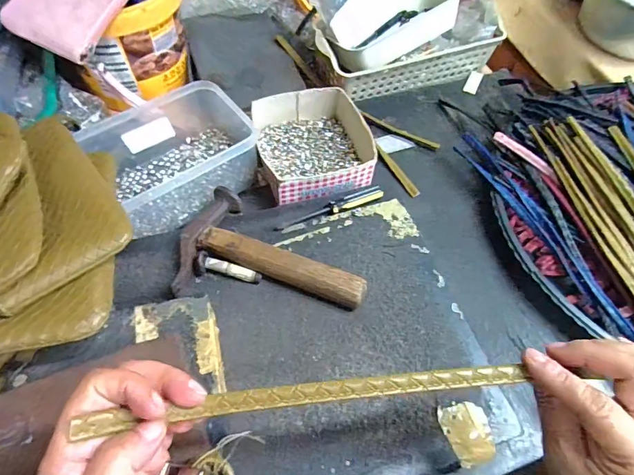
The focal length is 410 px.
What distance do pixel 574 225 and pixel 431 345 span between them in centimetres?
23.3

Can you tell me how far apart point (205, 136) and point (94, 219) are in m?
0.251

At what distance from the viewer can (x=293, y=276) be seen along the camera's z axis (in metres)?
0.416

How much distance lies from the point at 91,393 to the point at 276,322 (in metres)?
0.234

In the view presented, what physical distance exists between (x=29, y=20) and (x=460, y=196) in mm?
543

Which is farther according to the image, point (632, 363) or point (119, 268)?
point (119, 268)

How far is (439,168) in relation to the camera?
21.59 inches

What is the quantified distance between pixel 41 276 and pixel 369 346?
0.937 feet

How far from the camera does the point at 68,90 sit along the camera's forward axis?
1.717 ft

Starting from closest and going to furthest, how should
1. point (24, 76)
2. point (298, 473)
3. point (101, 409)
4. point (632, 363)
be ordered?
1. point (101, 409)
2. point (632, 363)
3. point (298, 473)
4. point (24, 76)

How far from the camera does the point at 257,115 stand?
51.4 cm

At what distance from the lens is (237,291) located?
0.426m

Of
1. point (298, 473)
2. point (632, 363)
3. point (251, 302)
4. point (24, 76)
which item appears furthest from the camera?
point (24, 76)

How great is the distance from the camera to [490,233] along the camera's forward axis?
0.512 m

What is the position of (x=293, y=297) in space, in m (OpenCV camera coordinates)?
(-0.024, 0.062, 0.426)

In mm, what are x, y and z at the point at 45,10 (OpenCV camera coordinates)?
(-303, -253, 456)

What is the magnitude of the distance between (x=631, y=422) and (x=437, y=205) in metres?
0.345

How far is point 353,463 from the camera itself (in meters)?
0.346

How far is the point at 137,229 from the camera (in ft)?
1.532

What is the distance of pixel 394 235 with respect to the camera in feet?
1.542

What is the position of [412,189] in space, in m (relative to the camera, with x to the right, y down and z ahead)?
(0.123, -0.062, 0.529)

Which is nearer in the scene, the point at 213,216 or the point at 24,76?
the point at 213,216
